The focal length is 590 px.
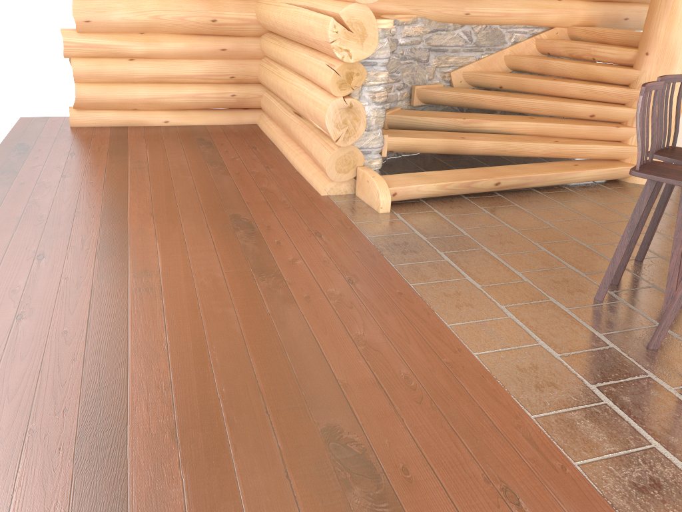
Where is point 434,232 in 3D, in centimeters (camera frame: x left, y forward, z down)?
(-74, 469, -19)

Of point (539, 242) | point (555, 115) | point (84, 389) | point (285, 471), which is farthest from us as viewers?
point (555, 115)

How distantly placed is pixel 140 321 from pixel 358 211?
2.30 m

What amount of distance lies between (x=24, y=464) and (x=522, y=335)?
2.51m

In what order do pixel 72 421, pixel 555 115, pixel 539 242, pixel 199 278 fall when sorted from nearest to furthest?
1. pixel 72 421
2. pixel 199 278
3. pixel 539 242
4. pixel 555 115

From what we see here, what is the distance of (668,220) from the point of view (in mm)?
5203

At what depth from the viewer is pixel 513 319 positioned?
3.49m

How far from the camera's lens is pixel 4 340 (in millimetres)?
3044

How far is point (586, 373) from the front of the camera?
119 inches

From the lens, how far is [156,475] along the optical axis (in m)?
2.26

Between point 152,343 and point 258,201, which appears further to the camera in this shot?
point 258,201

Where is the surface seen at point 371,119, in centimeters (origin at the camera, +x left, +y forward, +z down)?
(-27, 524, -121)

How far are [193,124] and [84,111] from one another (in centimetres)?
131

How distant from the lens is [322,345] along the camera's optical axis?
314 centimetres

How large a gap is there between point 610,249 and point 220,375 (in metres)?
3.20

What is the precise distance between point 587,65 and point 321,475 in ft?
18.1

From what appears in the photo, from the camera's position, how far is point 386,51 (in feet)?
16.5

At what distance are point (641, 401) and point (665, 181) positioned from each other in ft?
4.12

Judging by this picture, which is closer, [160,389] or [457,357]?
[160,389]

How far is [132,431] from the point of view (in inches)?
97.7

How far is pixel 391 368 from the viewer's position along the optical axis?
2977mm

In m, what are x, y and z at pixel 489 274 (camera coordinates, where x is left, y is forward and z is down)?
(-1.01, 4.03, 0.12)

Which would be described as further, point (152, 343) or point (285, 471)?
point (152, 343)
